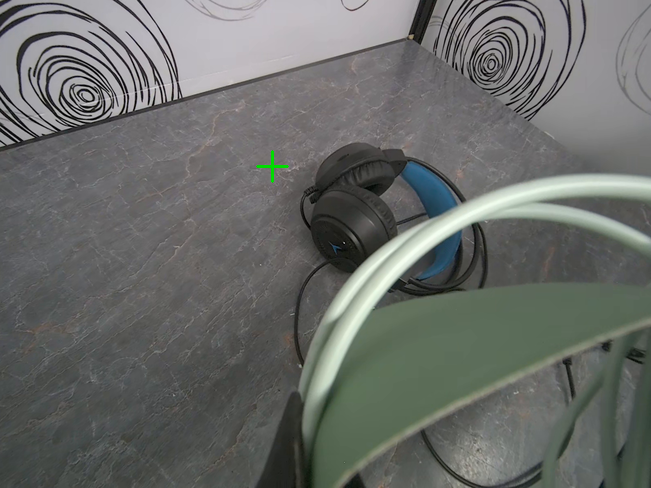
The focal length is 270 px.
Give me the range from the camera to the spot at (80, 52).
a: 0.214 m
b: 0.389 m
b
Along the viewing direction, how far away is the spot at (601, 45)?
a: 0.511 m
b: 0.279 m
a
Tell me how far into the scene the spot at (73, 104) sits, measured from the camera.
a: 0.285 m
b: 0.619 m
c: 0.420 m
c
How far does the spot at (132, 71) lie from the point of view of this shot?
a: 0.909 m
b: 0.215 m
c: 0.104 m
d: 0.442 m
d
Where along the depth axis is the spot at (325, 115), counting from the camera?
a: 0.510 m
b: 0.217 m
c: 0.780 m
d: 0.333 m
a
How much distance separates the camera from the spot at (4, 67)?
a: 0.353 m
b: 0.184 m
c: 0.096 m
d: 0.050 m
a
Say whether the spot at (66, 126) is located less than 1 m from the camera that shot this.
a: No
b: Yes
b
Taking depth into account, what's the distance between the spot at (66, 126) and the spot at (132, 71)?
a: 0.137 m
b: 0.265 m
a
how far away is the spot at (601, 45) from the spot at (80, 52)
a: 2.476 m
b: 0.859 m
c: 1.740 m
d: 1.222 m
b
